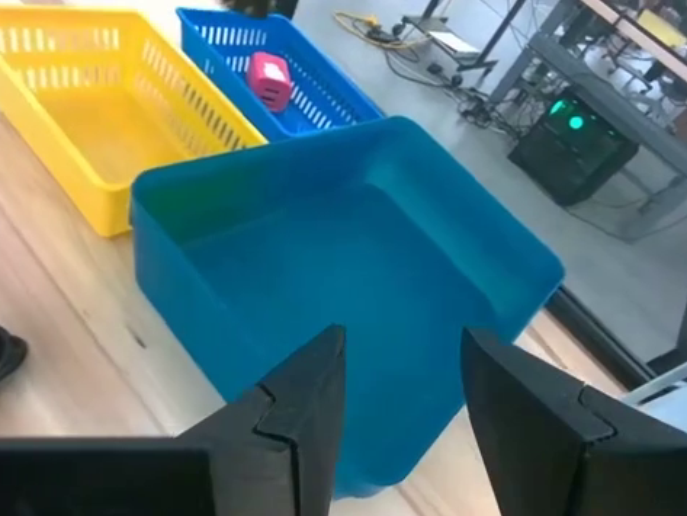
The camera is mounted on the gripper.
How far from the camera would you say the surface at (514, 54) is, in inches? 122.0
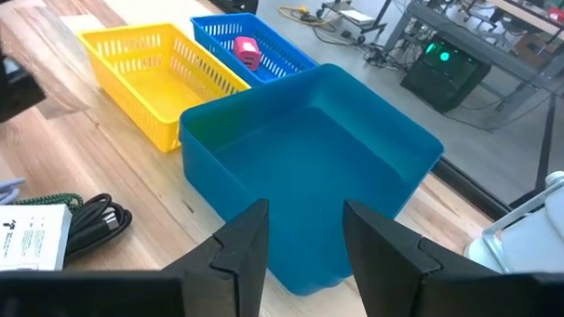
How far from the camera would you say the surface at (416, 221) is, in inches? 14.1
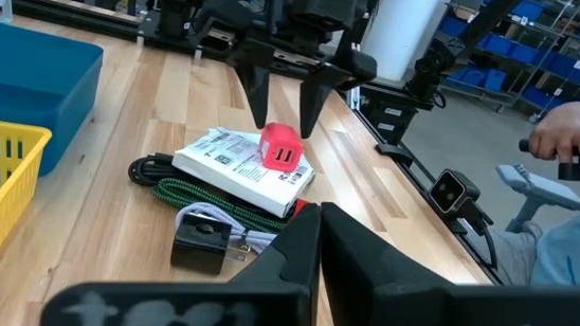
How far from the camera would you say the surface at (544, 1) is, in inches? 140.4
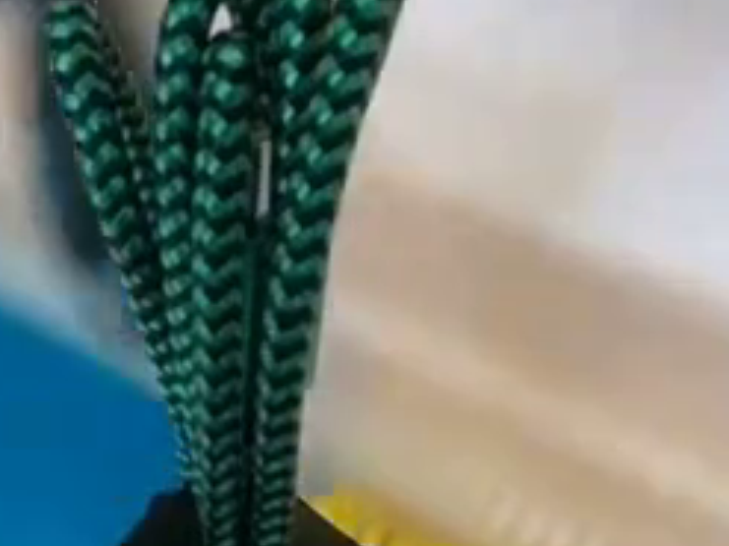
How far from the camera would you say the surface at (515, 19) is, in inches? 5.4
